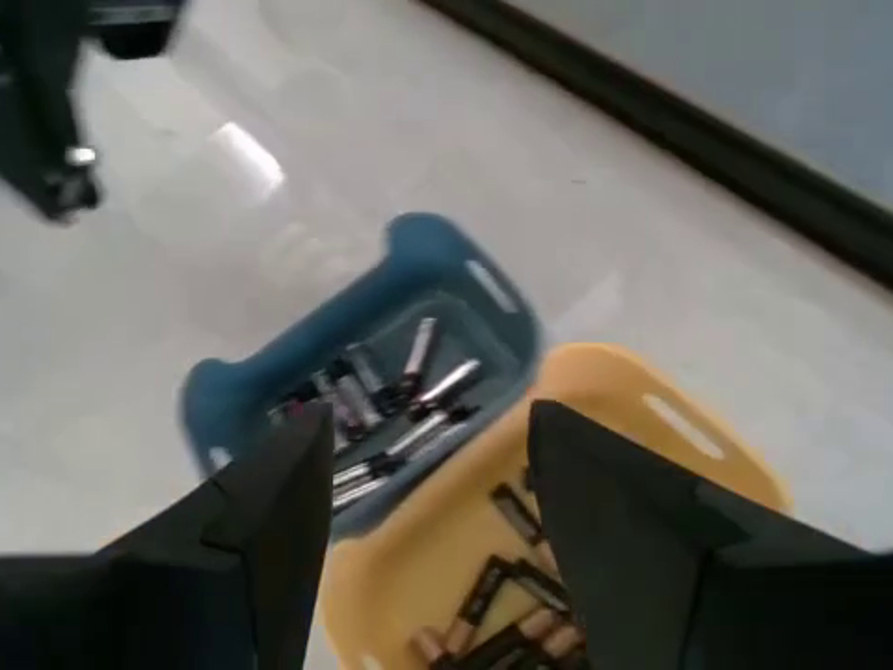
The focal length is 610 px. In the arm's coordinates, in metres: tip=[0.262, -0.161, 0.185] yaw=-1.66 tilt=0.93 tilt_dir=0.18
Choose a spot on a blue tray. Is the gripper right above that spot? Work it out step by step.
Blue tray: at (438, 280)
Going straight down, the gripper lands at: (537, 571)
Gap right in the image: about -0.029 m
Gap up in the image: about 0.139 m
Image right, in the arm's axes = (cos(yaw), sin(yaw)) = (cos(-1.66), sin(-1.66)) = (-0.089, -0.996)
Image up, in the arm's axes = (-sin(yaw), cos(yaw)) = (0.996, -0.089)
Move = gap right * image right + gap up * image up = -0.029 * (-0.089, -0.996) + 0.139 * (0.996, -0.089) = (0.141, 0.017) m
New position = tip + move = (0.262, -0.161) + (0.141, 0.017) = (0.403, -0.144) m
Length of the move = sqrt(0.141^2 + 0.017^2) = 0.142 m
Lined up (within 0.02 m)? 0.142 >= 0.02, so no
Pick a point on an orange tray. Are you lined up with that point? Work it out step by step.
Orange tray: at (400, 574)
Going straight down, the gripper lands at: (537, 571)
Gap right in the image: about -0.058 m
Gap up in the image: about 0.002 m
Image right, in the arm's axes = (cos(yaw), sin(yaw)) = (cos(-1.66), sin(-1.66)) = (-0.089, -0.996)
Image up, in the arm's axes = (-sin(yaw), cos(yaw)) = (0.996, -0.089)
Move = gap right * image right + gap up * image up = -0.058 * (-0.089, -0.996) + 0.002 * (0.996, -0.089) = (0.007, 0.058) m
New position = tip + move = (0.262, -0.161) + (0.007, 0.058) = (0.269, -0.103) m
Length of the move = sqrt(0.007^2 + 0.058^2) = 0.058 m
Lined up (within 0.02 m)? 0.058 >= 0.02, so no
